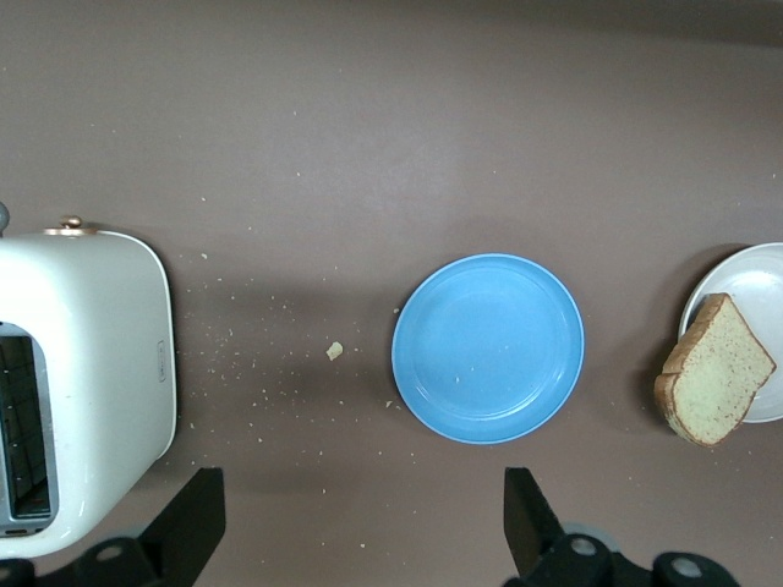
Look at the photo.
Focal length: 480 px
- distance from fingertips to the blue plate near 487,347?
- 13.6 in
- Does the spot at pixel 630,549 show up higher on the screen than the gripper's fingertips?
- no
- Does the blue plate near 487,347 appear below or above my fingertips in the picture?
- above
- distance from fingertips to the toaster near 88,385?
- 9.9 in
